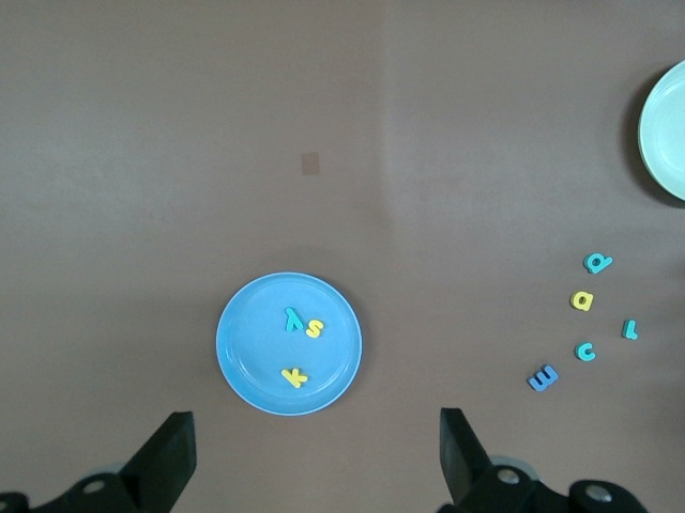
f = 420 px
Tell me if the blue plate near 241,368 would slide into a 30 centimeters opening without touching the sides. Yes
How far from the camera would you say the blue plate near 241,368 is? About 57.6 centimeters
